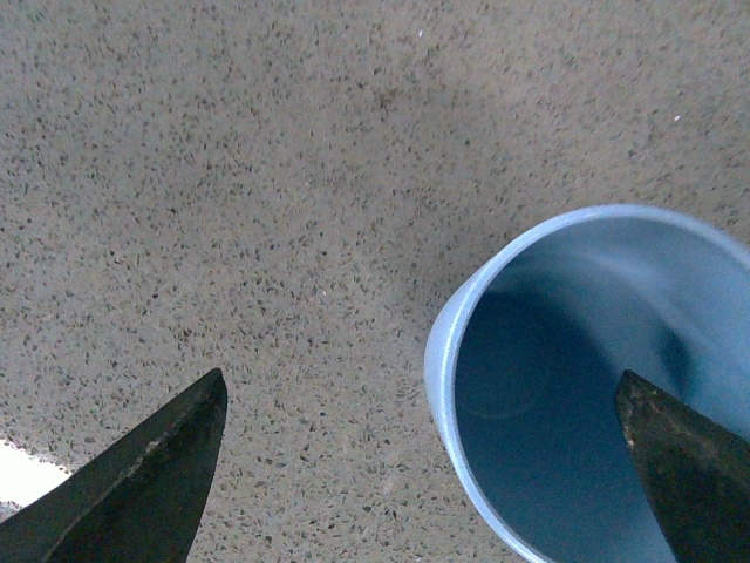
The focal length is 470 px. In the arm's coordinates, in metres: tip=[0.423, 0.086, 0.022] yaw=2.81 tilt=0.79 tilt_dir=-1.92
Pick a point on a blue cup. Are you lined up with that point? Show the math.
Blue cup: pixel (607, 290)
Where the gripper would land if lowered vertically: (415, 387)
Offset right in the picture ≈ 0.064 m
Offset up in the picture ≈ 0.033 m
Picture right, in the arm's axes = (cos(yaw), sin(yaw)) = (cos(2.81), sin(2.81)) = (-0.946, 0.326)
Picture up, in the arm's axes = (-sin(yaw), cos(yaw)) = (-0.326, -0.946)
Move = offset right · picture right + offset up · picture up = 0.064 · (-0.946, 0.326) + 0.033 · (-0.326, -0.946) = (-0.071, -0.010) m
Target = tip + move = (0.423, 0.086) + (-0.071, -0.010) = (0.352, 0.076) m
Distance to move = √((-0.071)² + (-0.010)²) = 0.072 m
Lined up (within 0.02 m)? 0.072 ≥ 0.02, so no
